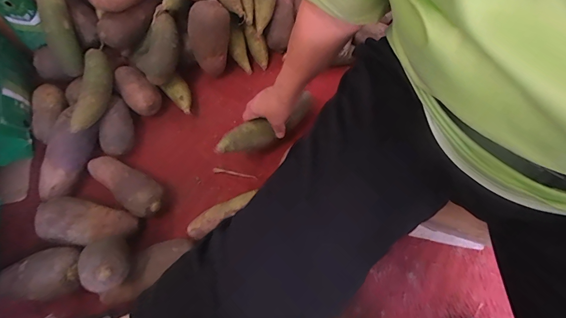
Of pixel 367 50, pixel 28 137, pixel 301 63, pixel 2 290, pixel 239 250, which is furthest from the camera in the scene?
pixel 28 137

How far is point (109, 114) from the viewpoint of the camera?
2.385ft

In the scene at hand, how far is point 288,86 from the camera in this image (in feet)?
1.754

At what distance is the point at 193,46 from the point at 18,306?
0.571m

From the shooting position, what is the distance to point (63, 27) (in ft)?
2.335

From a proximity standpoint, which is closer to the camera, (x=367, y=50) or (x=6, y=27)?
(x=367, y=50)

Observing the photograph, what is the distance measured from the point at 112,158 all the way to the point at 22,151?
0.176 meters

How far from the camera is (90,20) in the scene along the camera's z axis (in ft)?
2.501

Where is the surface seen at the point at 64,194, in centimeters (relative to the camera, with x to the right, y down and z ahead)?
(-41.8, 6.6, 68.2)

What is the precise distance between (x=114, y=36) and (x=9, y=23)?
0.235 meters

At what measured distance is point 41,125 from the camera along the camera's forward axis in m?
0.731

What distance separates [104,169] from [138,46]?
303mm

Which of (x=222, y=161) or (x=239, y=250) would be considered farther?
(x=222, y=161)

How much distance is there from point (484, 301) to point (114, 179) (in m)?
0.697

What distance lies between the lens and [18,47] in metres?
0.774

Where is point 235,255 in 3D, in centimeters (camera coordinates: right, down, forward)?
(-3.4, 7.0, 25.8)

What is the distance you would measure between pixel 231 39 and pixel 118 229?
0.441m

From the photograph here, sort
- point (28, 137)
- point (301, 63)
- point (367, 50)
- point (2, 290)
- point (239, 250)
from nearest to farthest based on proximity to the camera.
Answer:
point (239, 250), point (367, 50), point (301, 63), point (2, 290), point (28, 137)

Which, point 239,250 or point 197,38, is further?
point 197,38

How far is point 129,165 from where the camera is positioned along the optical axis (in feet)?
2.291

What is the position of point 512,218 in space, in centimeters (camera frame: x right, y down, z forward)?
(26.0, 6.7, 38.4)

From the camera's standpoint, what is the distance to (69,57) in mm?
739

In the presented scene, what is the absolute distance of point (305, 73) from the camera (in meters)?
0.517
